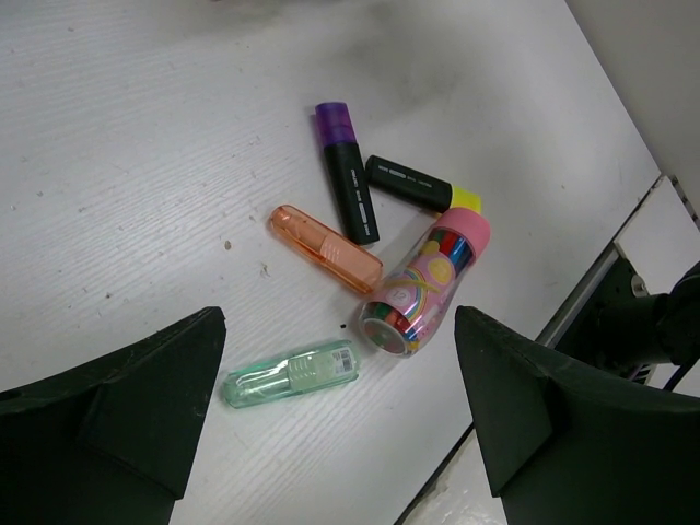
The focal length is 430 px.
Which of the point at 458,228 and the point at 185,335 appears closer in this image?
the point at 185,335

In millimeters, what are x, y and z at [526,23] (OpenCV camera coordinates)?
(202, -286, 494)

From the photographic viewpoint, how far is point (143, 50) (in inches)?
10.35

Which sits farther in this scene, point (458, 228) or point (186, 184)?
point (458, 228)

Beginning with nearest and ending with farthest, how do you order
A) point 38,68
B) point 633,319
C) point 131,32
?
point 38,68
point 131,32
point 633,319

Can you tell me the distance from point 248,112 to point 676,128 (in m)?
0.563

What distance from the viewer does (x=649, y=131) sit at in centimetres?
57.2

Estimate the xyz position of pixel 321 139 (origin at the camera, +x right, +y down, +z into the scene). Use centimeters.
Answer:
(-2.4, -9.5, 31.4)

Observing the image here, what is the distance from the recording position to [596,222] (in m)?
0.473

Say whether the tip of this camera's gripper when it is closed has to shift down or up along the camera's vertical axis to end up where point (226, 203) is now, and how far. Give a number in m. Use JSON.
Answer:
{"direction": "up", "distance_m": 0.057}

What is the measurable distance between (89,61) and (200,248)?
0.125 m

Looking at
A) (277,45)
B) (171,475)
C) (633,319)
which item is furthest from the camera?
(633,319)

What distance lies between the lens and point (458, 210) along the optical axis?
1.061 ft

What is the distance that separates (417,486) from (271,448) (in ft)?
0.360

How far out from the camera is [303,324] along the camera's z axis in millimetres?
276

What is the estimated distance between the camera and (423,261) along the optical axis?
11.39 inches

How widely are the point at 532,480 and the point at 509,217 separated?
34.5cm

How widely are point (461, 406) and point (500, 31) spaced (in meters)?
0.398

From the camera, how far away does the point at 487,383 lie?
113 millimetres

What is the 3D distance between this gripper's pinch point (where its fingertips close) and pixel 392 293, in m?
0.124

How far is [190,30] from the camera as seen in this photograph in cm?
28.2

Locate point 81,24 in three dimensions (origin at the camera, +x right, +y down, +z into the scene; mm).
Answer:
(-159, -143, 248)

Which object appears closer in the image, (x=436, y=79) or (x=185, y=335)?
(x=185, y=335)

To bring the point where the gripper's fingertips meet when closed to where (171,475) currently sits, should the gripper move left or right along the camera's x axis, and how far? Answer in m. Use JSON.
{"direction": "left", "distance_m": 0.040}

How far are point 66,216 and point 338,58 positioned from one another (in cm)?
23.0

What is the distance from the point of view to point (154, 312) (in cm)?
23.4

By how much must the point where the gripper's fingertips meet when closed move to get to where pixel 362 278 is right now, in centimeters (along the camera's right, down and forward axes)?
(1.2, -1.0, 14.1)
